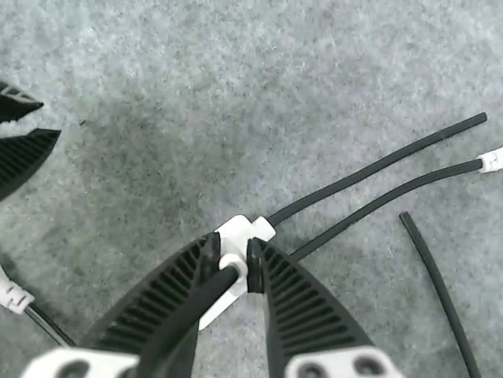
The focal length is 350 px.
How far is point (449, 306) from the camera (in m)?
0.18
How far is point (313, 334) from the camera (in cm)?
8.5
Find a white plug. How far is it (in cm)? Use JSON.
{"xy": [491, 159], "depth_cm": 19.4}
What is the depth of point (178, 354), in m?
0.08
